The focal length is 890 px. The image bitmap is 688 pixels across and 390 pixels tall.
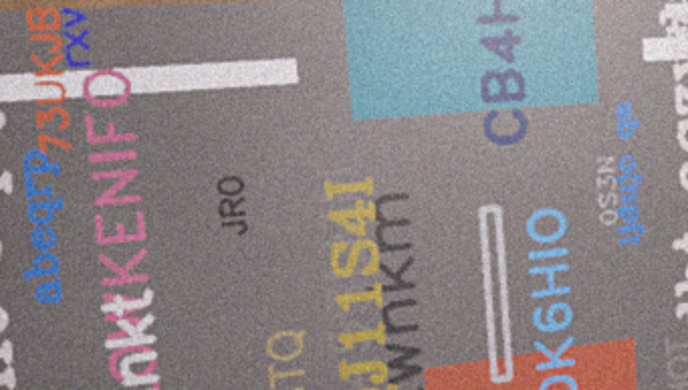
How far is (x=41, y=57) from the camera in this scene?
0.364ft

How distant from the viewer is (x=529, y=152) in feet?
0.415

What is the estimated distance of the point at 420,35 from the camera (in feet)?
0.401

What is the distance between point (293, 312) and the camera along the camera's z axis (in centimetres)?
12.0

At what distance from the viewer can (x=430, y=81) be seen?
0.403 feet

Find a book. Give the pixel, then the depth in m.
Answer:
(289, 235), 0.119 m

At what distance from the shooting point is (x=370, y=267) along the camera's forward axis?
12.2 centimetres

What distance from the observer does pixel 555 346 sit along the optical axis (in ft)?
0.423
